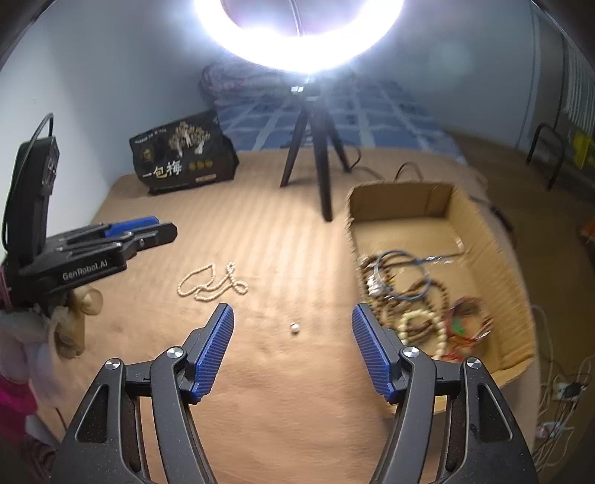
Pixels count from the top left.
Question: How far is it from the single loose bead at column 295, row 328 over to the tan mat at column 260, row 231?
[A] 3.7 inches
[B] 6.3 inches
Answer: B

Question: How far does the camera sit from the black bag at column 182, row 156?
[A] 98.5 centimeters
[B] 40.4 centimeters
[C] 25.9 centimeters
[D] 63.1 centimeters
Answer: B

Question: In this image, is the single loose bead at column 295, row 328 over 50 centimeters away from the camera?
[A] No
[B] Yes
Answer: A

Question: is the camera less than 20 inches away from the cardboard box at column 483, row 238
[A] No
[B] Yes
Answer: B

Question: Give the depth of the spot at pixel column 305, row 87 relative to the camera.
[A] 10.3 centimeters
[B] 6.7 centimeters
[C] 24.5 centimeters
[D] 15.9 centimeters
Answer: C

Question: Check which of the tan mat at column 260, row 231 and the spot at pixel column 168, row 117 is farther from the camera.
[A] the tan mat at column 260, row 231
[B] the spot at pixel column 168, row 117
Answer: B

